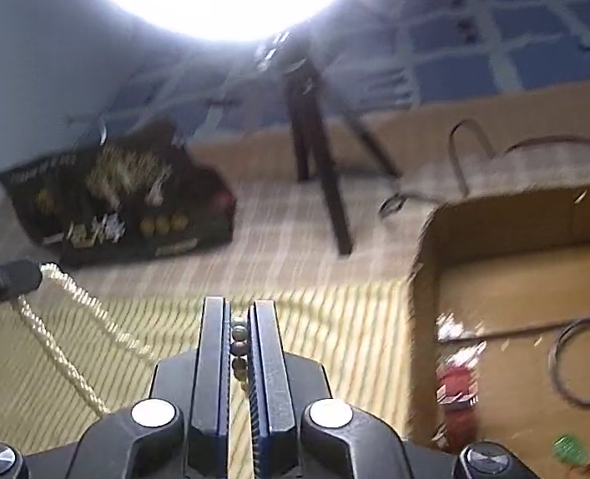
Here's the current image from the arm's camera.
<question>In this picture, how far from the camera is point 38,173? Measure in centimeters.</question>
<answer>49.9 cm</answer>
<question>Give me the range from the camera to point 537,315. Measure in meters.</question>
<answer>0.362 m</answer>
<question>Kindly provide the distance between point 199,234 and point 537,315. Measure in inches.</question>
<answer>13.2 in</answer>
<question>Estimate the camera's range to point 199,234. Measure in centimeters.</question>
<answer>52.6 cm</answer>
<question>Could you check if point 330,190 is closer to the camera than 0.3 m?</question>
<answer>no</answer>
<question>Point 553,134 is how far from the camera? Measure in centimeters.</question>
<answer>50.0 cm</answer>
